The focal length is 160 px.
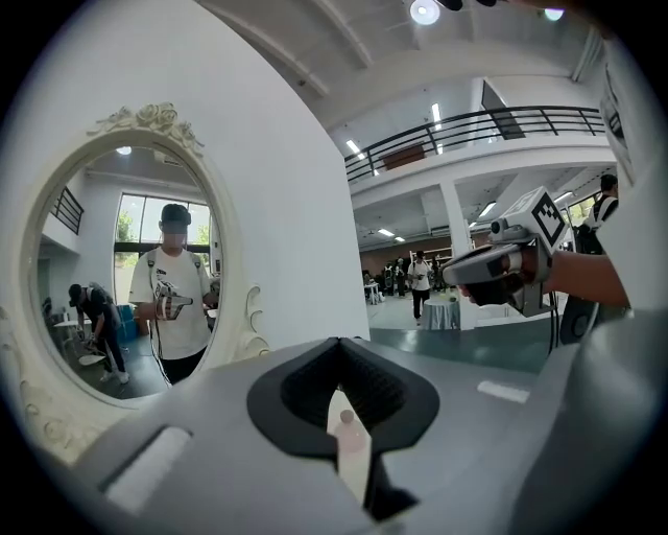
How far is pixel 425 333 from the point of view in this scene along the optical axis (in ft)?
7.481

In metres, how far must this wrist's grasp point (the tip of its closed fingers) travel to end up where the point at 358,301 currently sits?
0.863

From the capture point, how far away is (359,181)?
2.814 m

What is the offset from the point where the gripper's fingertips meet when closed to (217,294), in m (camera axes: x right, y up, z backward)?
(-0.280, -0.012, -0.203)

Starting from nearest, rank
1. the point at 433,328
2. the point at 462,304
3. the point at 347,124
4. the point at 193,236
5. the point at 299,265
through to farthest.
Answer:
the point at 193,236
the point at 299,265
the point at 462,304
the point at 433,328
the point at 347,124

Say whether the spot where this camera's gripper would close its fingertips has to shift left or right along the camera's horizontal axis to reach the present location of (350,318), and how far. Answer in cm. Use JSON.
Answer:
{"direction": "right", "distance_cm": 7.5}

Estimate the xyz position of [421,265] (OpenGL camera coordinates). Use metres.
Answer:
(2.041, 0.000, -3.467)

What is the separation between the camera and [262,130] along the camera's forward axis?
465 mm

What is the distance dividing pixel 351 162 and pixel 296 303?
141.52 inches

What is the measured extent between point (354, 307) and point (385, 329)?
242.6cm

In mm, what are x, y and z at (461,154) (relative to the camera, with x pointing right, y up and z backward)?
(1940, 1716, -1715)

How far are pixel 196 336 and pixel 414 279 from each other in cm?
391.2

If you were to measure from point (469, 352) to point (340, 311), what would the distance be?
1853 millimetres

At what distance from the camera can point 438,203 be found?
2.946 m

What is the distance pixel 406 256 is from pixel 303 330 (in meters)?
5.692

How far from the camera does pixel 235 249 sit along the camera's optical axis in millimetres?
347

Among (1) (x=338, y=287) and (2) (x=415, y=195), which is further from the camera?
(2) (x=415, y=195)

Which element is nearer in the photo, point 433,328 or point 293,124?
point 293,124

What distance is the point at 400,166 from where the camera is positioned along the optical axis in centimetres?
234.0

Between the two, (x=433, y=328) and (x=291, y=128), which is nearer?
(x=291, y=128)

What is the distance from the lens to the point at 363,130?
365.0cm

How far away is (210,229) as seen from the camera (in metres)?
0.322

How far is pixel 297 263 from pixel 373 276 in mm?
5524

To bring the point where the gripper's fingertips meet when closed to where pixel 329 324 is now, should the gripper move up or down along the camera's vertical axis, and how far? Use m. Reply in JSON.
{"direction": "down", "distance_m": 0.208}

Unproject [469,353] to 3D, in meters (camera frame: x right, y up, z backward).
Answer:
(1.561, -1.024, -1.364)

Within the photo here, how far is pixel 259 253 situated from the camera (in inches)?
17.39

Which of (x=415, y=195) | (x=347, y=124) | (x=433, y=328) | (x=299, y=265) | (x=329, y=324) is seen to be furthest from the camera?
(x=347, y=124)
